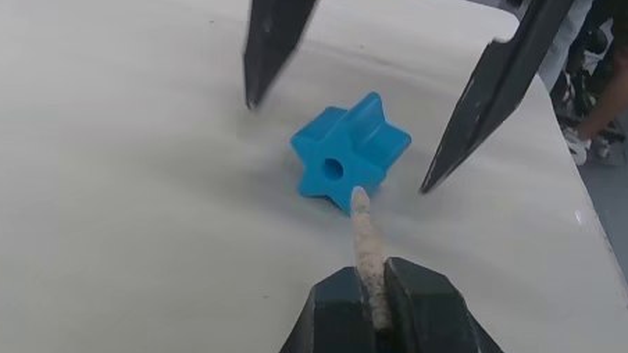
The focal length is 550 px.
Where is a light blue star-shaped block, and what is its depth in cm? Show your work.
Location: (348, 148)
Opposite edges: (301, 194), (383, 115)
Apparent size = √((383 − 301)² + (194 − 115)²) = 114 px
Actual size ≈ 3.7 cm
Distance from the camera = focal length × actual size / apparent size = 550 × 3.7 / 114 = 17.9 cm
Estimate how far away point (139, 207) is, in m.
0.16
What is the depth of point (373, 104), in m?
0.18
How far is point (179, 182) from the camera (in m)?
0.17
